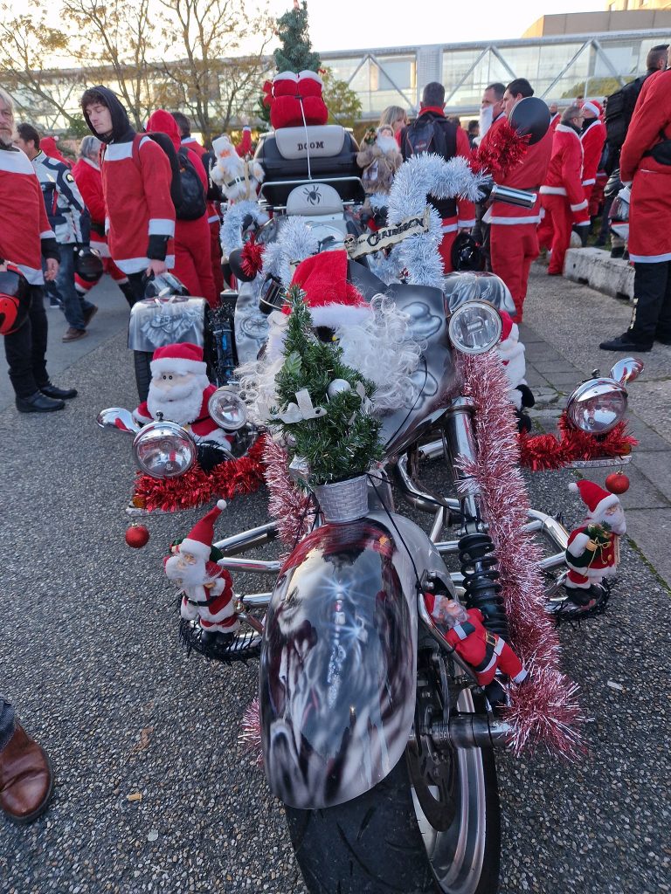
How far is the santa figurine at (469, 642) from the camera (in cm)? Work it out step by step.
Edge pixels: (425, 592), (507, 704)
Physical size ≈ 29.5 cm
Apparent size = √((507 − 425)² + (704 − 592)²) = 139 px
Focal length ≈ 560 px
Depth = focal length × physical size / apparent size = 560 × 29.5 / 139 = 118.8 cm
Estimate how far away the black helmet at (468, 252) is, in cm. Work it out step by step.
Edge pixels: (468, 233), (468, 271)
Physical size ≈ 22.4 cm
Apparent size = 271 − 233 = 38 px
Depth = focal length × physical size / apparent size = 560 × 22.4 / 38 = 330.1 cm
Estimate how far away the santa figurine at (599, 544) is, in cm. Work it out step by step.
Edge pixels: (594, 483), (588, 609)
Physical size ≈ 38.2 cm
Apparent size = √((594 − 588)² + (609 − 483)²) = 126 px
Depth = focal length × physical size / apparent size = 560 × 38.2 / 126 = 169.8 cm
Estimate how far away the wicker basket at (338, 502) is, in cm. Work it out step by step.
Edge pixels: (315, 498), (368, 486)
Physical size ≈ 11.8 cm
Apparent size = √((368 − 315)² + (498 − 486)²) = 54 px
Depth = focal length × physical size / apparent size = 560 × 11.8 / 54 = 122.4 cm
